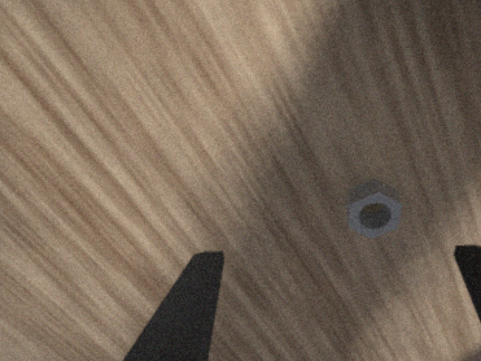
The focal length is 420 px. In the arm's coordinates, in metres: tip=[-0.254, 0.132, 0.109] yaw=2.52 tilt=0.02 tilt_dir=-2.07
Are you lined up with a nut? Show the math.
Nut: pixel (376, 218)
Where the gripper would land: (331, 202)
Error right in the image ≈ 0.014 m
Error up in the image ≈ -0.005 m
Image right, in the arm's axes = (cos(yaw), sin(yaw)) = (cos(2.52), sin(2.52)) = (-0.813, 0.582)
Image up, in the arm's axes = (-sin(yaw), cos(yaw)) = (-0.582, -0.813)
Move = error right × image right + error up × image up = 0.014 × (-0.813, 0.582) + (-0.005) × (-0.582, -0.813) = (-0.008, 0.012) m
Target = tip + move = (-0.254, 0.132) + (-0.008, 0.012) = (-0.262, 0.144) m
Length of the move = √((-0.008)² + 0.012²) = 0.014 m
Lined up (within 0.02 m)? 0.014 < 0.02, so yes
